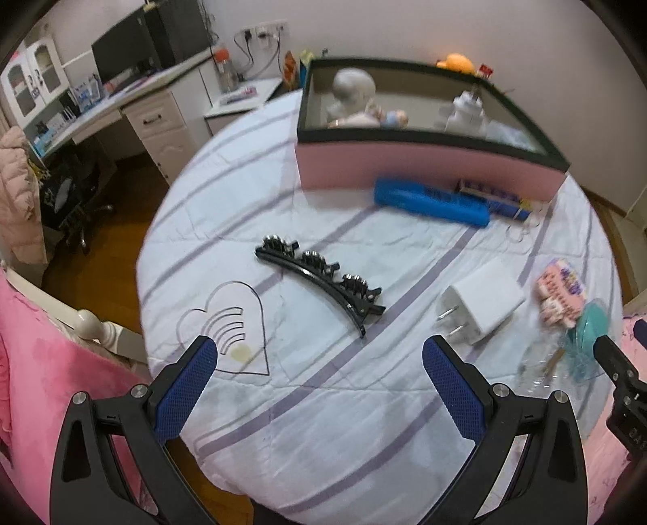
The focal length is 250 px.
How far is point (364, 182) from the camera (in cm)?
19.3
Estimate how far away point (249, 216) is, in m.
0.190
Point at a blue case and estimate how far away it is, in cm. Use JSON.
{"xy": [429, 202], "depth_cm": 17.4}
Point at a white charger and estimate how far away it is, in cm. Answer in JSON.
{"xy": [481, 307], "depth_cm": 12.2}
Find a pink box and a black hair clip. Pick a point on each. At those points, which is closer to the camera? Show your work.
Pink box: pixel (404, 170), depth ≈ 17.9 cm
Black hair clip: pixel (320, 279), depth ≈ 15.3 cm
Compare the depths: 15.3 < 17.9
Closer to the camera: black hair clip
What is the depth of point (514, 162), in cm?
15.3
